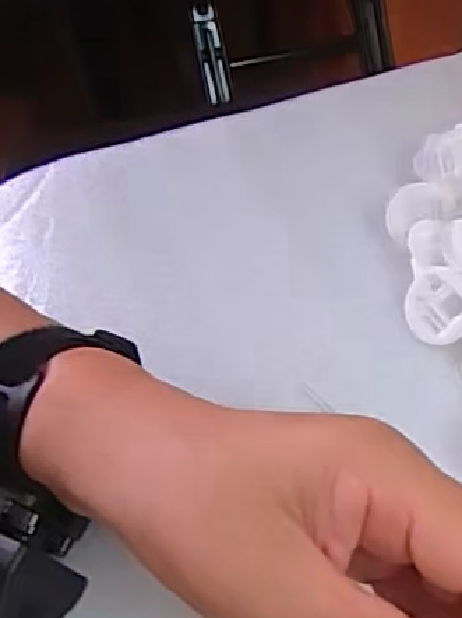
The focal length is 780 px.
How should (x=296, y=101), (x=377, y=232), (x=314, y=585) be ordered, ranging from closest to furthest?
1. (x=314, y=585)
2. (x=377, y=232)
3. (x=296, y=101)

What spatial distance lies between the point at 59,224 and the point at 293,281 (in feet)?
0.387

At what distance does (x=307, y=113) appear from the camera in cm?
42.3

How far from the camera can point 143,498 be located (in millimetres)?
211

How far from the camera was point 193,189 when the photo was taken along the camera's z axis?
1.320 feet

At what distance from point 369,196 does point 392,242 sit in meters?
0.029

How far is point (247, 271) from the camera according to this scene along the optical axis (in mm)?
378

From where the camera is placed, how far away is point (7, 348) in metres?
0.267

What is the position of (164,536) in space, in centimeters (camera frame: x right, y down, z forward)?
(-1.7, 5.7, 20.3)

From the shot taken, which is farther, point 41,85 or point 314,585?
point 41,85

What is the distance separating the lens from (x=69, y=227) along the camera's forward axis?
15.28 inches

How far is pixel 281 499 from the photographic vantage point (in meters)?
0.196

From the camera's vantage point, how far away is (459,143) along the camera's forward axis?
35.6cm

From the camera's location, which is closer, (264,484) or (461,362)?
(264,484)

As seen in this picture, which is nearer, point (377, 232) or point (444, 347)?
point (444, 347)

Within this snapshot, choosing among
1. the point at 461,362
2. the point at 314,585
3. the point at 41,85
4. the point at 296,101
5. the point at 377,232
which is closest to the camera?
the point at 314,585

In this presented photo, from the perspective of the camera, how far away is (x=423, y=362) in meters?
0.339

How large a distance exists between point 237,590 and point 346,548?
0.028 meters

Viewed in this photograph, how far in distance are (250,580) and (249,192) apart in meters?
0.243

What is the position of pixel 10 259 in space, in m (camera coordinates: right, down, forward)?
(-0.104, -0.024, 0.380)

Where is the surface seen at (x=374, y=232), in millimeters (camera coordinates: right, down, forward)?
(69, -37, 371)

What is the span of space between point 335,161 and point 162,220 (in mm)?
93

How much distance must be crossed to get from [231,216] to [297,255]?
4.1 centimetres
